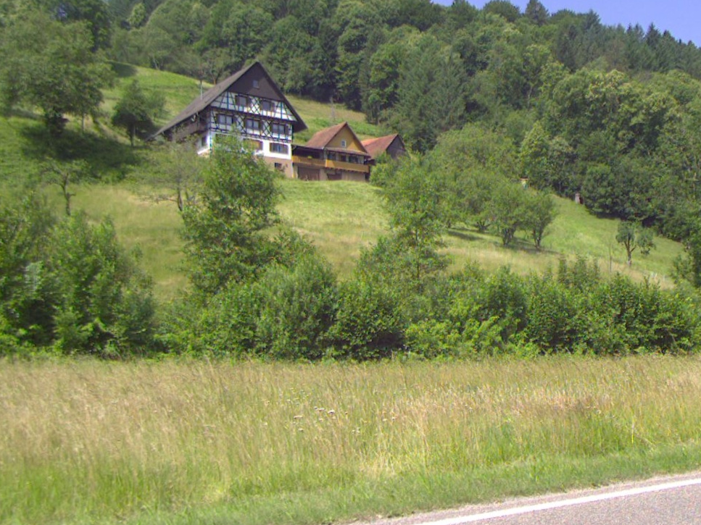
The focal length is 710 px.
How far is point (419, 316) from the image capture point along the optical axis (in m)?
28.7

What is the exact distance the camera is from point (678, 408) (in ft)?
27.3

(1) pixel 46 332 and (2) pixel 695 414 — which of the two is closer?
(2) pixel 695 414

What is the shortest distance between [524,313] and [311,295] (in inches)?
382

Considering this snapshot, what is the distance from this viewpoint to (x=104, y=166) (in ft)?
268

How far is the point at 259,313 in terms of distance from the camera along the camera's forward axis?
26.6m

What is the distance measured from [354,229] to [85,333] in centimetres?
4561

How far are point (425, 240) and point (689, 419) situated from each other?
3426cm

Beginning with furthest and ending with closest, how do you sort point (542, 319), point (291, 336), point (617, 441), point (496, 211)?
point (496, 211)
point (542, 319)
point (291, 336)
point (617, 441)

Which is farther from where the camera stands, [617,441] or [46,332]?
[46,332]

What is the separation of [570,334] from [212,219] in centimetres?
2077

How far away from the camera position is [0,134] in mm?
83394

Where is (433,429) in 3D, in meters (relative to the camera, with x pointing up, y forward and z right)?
(-1.61, 7.00, 0.84)

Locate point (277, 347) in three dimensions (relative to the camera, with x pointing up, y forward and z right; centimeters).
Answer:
(-317, 2777, -276)

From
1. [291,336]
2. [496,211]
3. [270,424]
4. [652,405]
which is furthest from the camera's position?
[496,211]

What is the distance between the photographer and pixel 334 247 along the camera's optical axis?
6226 centimetres

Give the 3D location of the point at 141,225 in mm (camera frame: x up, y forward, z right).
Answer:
(2903, 62631, -17474)

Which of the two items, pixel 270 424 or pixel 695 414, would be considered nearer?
pixel 270 424

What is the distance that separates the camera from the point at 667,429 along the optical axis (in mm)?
8008

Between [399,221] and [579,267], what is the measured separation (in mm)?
14276

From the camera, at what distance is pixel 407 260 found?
141 feet

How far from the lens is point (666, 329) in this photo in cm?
2920

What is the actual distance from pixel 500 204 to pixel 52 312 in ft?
191
